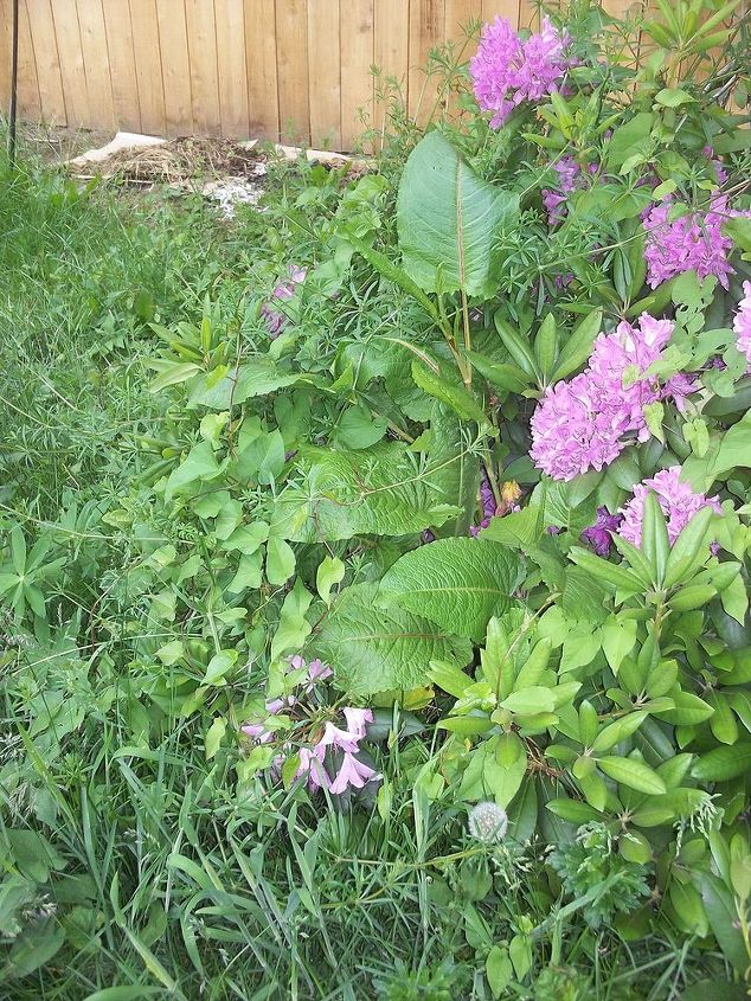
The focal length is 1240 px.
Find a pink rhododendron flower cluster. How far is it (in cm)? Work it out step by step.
Pixel: (603, 402)
Endpoints: (543, 470), (672, 323)
Size in pixels = sqrt((672 - 543)**2 + (470 - 323)**2) = 196 px
Physical size ~ 19.3 cm
Distance from the camera = focal length * physical size / size in pixels = 1240 * 19.3 / 196 = 122.1 cm
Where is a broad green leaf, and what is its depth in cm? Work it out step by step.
Pixel: (360, 496)
Endpoints: (275, 504), (441, 489)
Size in pixels = sqrt((441 - 275)**2 + (504 - 489)**2) = 167 px
Physical size ~ 17.3 cm
Distance from the camera = focal length * physical size / size in pixels = 1240 * 17.3 / 167 = 128.5 cm
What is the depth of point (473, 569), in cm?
124.9
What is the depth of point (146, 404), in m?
1.617
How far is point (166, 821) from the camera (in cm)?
122.1
